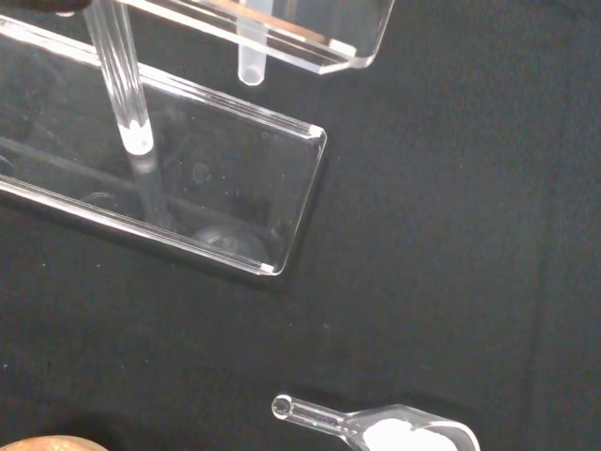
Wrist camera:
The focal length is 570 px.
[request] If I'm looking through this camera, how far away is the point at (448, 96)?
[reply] It's 37.2 cm away.
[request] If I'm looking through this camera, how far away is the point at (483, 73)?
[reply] It's 38.2 cm away.
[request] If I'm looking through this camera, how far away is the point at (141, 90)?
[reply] It's 27.4 cm away.
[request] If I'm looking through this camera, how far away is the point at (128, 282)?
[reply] It's 30.1 cm away.
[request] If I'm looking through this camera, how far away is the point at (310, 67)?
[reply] It's 15.4 cm away.
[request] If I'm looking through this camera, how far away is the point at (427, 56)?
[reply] It's 37.9 cm away.
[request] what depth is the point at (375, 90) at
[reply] Roughly 36.4 cm.
